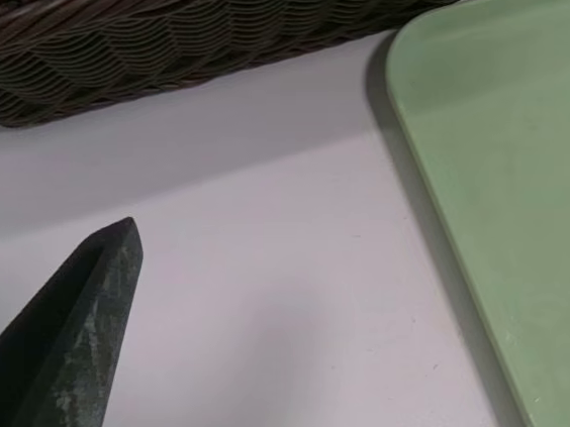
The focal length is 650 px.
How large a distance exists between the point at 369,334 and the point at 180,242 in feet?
0.280

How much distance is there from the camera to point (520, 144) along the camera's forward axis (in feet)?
0.898

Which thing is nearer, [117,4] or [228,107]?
[117,4]

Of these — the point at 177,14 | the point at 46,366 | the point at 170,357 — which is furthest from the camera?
the point at 170,357

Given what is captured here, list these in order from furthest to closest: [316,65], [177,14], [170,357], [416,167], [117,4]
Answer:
[316,65] → [416,167] → [170,357] → [177,14] → [117,4]

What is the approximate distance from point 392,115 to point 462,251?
7.3 centimetres

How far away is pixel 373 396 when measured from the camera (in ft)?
0.780

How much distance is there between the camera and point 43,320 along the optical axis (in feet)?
0.307

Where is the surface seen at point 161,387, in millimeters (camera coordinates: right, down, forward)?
(-46, 66, 246)

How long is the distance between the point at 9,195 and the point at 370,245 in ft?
0.505

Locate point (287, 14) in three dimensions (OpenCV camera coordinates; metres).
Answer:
(0.002, -0.077, 0.262)

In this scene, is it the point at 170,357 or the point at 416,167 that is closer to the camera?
the point at 170,357

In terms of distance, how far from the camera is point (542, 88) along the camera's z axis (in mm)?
285

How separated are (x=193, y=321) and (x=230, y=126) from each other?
8.8cm

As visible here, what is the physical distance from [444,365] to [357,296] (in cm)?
4.3

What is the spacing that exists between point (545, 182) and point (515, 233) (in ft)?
0.090

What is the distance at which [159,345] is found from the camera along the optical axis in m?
0.253

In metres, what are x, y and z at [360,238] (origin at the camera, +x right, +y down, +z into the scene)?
(0.031, 0.011, 0.265)

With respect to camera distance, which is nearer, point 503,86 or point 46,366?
point 46,366

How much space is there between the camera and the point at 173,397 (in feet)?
0.800

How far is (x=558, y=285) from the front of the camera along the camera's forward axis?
9.75 inches

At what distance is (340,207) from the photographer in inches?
10.67

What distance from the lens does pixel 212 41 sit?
0.874ft
